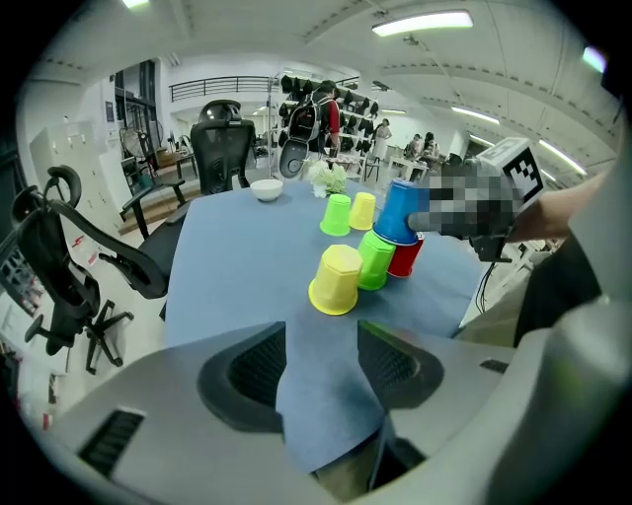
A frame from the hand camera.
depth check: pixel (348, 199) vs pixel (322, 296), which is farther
Pixel (348, 199) is the more distant one.

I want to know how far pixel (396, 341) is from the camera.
0.076 m, roughly.

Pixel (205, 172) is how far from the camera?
It's about 0.725 m away.

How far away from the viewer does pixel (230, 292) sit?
About 0.203 m.

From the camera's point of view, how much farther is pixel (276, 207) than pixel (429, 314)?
Approximately 0.214 m.

